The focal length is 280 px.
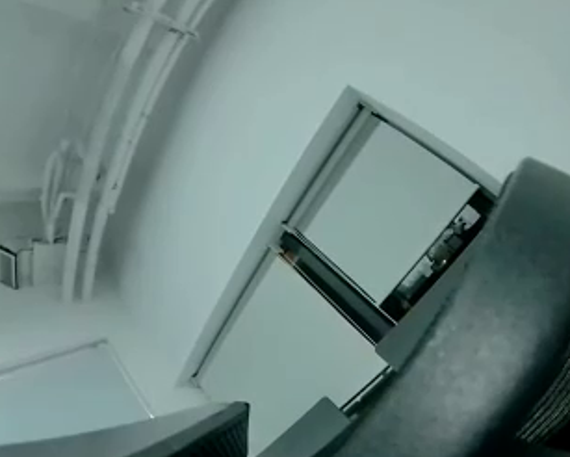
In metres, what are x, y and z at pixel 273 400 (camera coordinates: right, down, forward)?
(-0.084, 1.003, 1.461)

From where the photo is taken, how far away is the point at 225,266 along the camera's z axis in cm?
145.8

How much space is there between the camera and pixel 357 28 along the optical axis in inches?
41.93

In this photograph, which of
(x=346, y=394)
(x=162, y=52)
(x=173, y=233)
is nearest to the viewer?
(x=346, y=394)

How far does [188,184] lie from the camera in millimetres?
1630

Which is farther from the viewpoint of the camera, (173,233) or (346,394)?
(173,233)

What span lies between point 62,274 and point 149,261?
0.850m

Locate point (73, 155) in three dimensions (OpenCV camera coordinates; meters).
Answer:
(-1.373, -0.508, 1.631)

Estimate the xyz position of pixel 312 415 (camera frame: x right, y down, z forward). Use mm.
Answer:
(112, 842, 1093)

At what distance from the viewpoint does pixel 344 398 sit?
1216 millimetres

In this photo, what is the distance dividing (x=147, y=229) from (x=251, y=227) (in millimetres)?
964

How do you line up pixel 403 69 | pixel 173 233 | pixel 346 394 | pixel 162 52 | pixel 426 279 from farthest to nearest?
pixel 173 233
pixel 162 52
pixel 346 394
pixel 426 279
pixel 403 69

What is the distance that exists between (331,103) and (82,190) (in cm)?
149.3

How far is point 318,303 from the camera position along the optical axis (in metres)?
1.309

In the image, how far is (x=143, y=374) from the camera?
5.709 feet

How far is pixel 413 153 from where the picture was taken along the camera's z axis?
111.8 cm

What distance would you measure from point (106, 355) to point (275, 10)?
2.384 metres

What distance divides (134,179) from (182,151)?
607mm

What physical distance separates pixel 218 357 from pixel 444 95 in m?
1.861

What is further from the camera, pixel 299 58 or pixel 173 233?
pixel 173 233

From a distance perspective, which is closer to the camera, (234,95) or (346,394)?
(346,394)

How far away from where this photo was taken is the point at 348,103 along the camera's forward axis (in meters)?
1.156

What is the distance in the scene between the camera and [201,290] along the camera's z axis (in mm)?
1572
